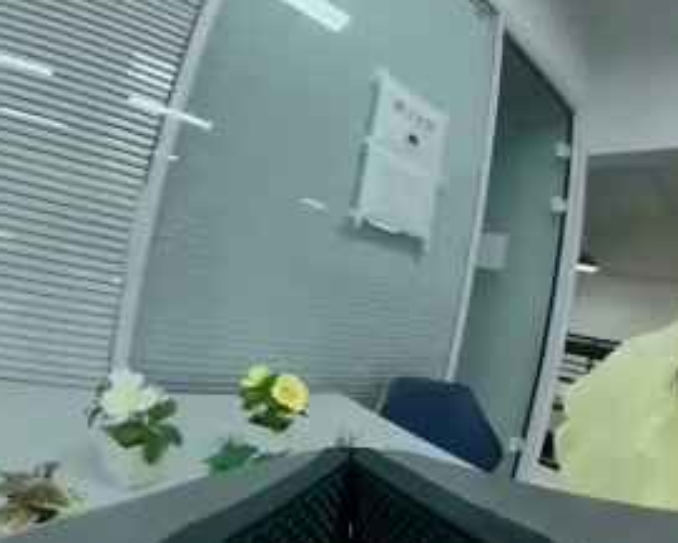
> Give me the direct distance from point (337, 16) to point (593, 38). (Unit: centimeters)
231.2 cm
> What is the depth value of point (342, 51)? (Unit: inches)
40.0 in
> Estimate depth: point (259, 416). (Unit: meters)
0.578 m
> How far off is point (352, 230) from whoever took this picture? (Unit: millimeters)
1093 mm
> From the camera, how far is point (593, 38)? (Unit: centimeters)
210.7 cm
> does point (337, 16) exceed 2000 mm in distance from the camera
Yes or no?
no
